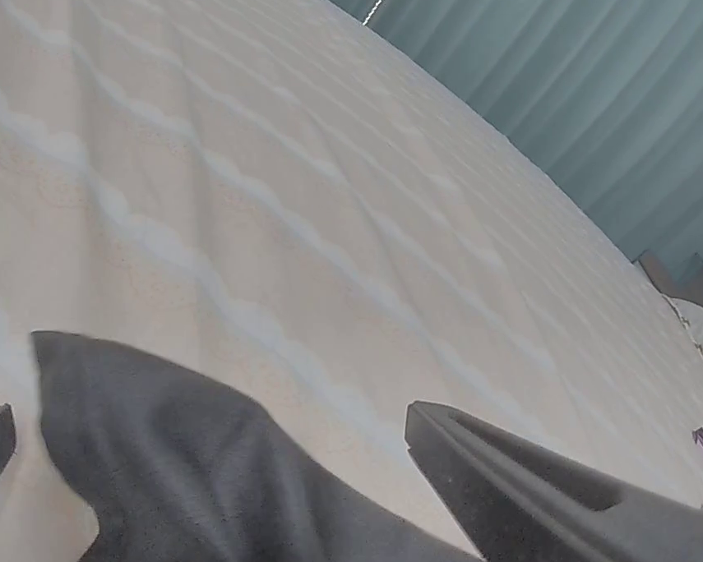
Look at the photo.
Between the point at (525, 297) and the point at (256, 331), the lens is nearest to the point at (256, 331).
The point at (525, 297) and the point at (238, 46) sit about 36 centimeters from each other.
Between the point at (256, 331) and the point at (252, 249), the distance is 5 centimeters.
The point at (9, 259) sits 11 centimeters from the camera.
